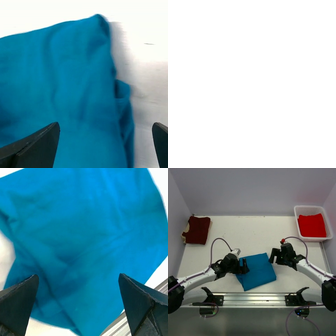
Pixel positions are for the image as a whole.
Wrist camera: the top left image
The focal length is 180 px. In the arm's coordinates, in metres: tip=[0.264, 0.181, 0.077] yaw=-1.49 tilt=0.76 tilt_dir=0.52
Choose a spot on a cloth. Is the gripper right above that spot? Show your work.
Cloth: pixel (106, 125)
Spot straight below the gripper: (123, 113)
Gap right in the picture ≈ -0.024 m
Gap up in the picture ≈ -0.019 m
Picture right, in the arm's axes = (cos(yaw), sin(yaw)) = (cos(-1.49), sin(-1.49)) = (0.081, -0.997)
Picture up, in the arm's axes = (-sin(yaw), cos(yaw)) = (0.997, 0.081)
Move = gap right × picture right + gap up × picture up = -0.024 × (0.081, -0.997) + (-0.019) × (0.997, 0.081) = (-0.021, 0.022) m
Target = tip + move = (0.264, 0.181) + (-0.021, 0.022) = (0.243, 0.203) m
Distance to move = √((-0.021)² + 0.022²) = 0.030 m
Lined up (within 0.02 m)? 0.030 ≥ 0.02, so no
